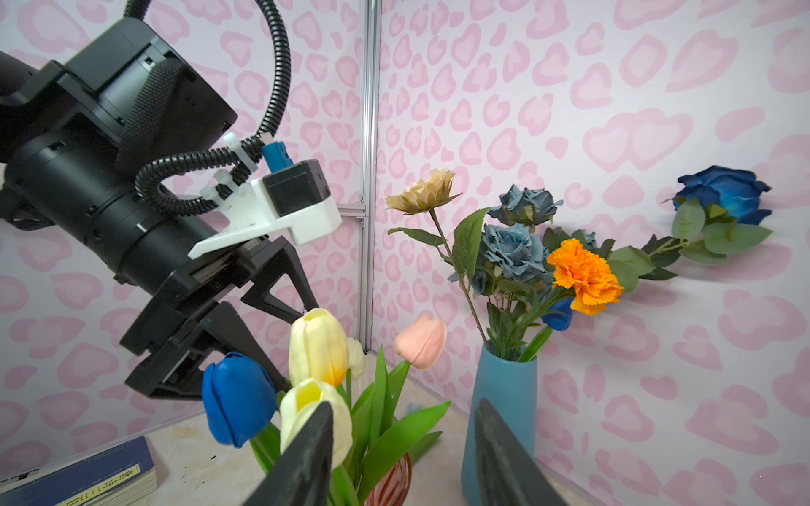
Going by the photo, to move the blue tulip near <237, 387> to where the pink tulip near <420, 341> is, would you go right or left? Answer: Right.
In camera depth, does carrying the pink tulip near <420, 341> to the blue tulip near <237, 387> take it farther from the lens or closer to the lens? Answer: Closer.
